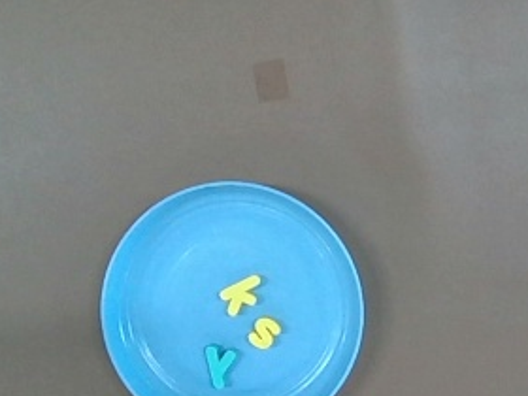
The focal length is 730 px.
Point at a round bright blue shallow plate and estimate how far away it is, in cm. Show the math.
Location: (217, 234)
Opposite edges: (102, 311), (363, 311)
Size in pixels = 363 − 102 = 261 px
True size ≈ 19.6 cm
Depth = focal length × true size ÷ size in pixels = 730 × 19.6 ÷ 261 = 54.8 cm
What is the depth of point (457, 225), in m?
0.569
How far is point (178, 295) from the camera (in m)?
0.567
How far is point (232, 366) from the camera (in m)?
0.574
